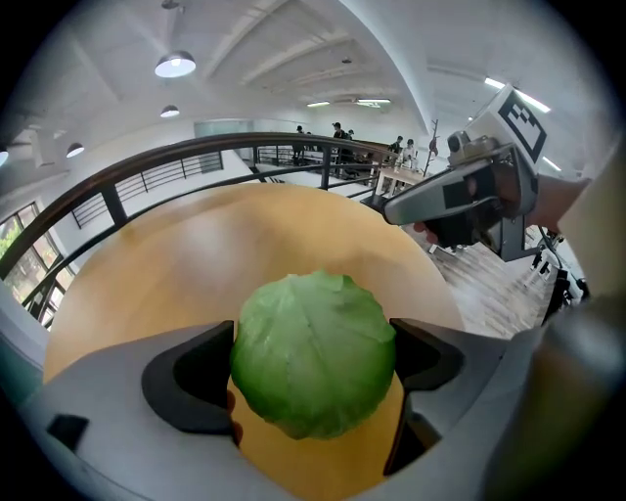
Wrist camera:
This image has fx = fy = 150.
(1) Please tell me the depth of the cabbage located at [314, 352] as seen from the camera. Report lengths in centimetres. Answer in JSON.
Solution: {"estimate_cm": 6}
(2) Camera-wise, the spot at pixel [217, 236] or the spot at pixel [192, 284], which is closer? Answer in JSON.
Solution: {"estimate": "spot at pixel [192, 284]"}
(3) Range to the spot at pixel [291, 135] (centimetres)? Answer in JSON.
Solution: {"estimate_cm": 77}
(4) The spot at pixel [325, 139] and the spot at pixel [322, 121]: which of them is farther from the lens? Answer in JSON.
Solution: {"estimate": "spot at pixel [322, 121]"}
